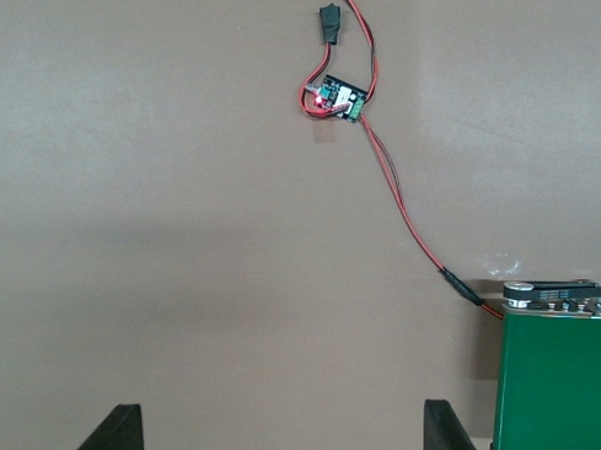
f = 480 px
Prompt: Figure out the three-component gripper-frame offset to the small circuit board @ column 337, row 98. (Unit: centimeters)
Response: The move is 3.2 centimeters right, 17.2 centimeters up and 35.2 centimeters forward.

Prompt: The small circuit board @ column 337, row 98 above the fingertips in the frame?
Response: Yes.

